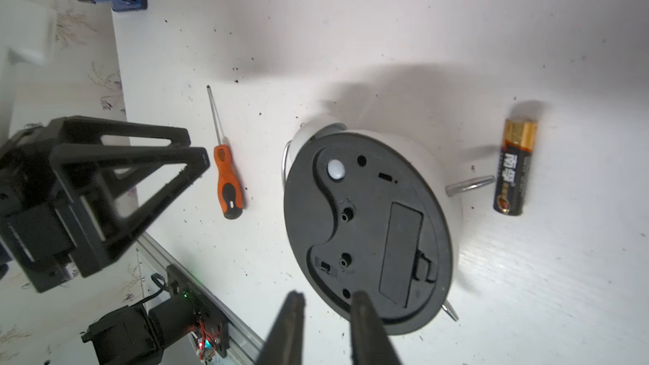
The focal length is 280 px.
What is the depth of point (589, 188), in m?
0.137
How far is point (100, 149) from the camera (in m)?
0.161
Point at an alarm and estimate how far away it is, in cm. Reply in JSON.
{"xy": [369, 228], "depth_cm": 16.3}
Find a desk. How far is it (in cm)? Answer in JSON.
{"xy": [394, 10], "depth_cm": 18.5}
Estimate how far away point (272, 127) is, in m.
0.283
